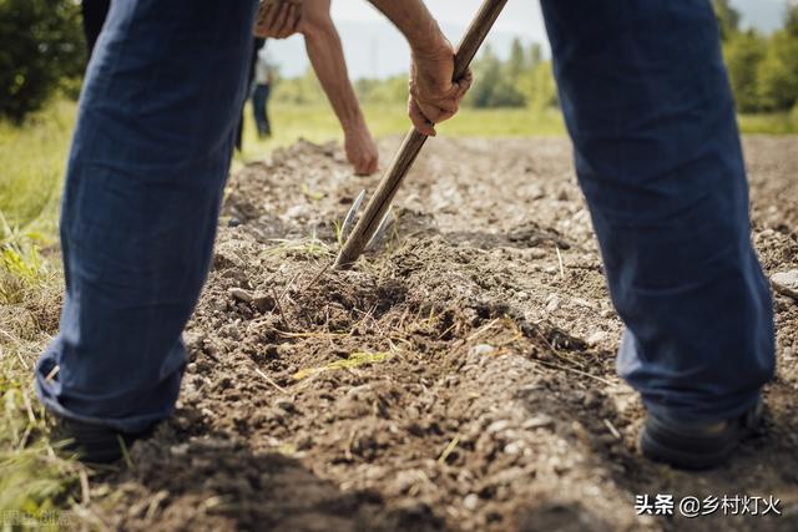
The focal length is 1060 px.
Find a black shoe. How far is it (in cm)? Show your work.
Position in the image: (696, 440)
Edge pixels: (640, 449), (758, 427)
Span in pixels = √((758 - 640)² + (449 - 427)²) = 120 px
Actual span ≈ 12.0 cm
Depth = focal length · actual span / span in pixels = 1060 · 12.0 / 120 = 106.0 cm
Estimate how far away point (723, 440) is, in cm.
105.4
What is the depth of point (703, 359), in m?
1.020
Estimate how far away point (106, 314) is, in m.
1.035
